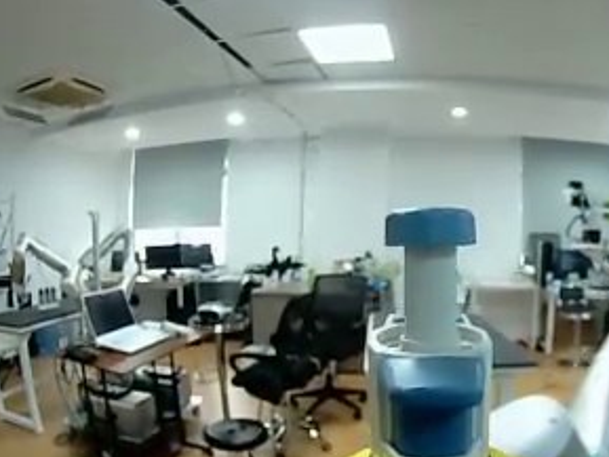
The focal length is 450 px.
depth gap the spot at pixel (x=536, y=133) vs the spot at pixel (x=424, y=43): 1.7 m
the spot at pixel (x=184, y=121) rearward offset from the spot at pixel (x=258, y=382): 2.5 m
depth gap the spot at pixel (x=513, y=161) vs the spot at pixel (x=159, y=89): 0.9 m
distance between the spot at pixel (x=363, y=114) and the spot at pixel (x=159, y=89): 2.1 m
